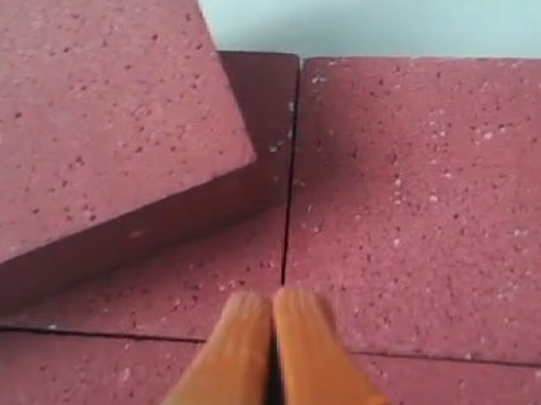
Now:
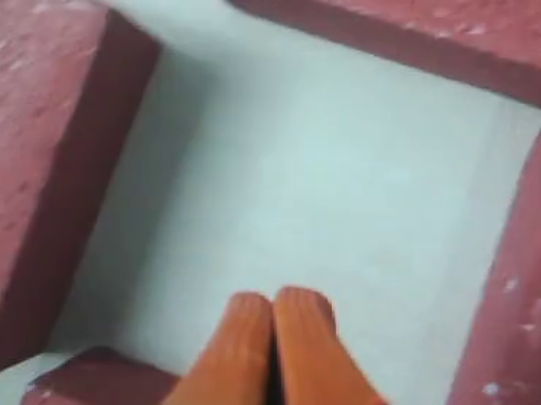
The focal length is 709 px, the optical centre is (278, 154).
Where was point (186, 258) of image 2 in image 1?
out of view
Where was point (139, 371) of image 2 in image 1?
out of view
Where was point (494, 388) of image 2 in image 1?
out of view
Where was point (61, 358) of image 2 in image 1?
out of view
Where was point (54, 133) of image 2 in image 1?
out of view
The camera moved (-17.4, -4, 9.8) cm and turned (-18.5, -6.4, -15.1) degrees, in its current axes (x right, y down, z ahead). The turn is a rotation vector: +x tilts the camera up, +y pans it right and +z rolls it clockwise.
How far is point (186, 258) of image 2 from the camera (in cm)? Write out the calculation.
In image 1: out of view, so can't triangulate
Depth ≈ 23.8 cm
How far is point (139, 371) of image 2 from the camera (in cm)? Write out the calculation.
In image 1: out of view, so can't triangulate
Depth ≈ 22.8 cm
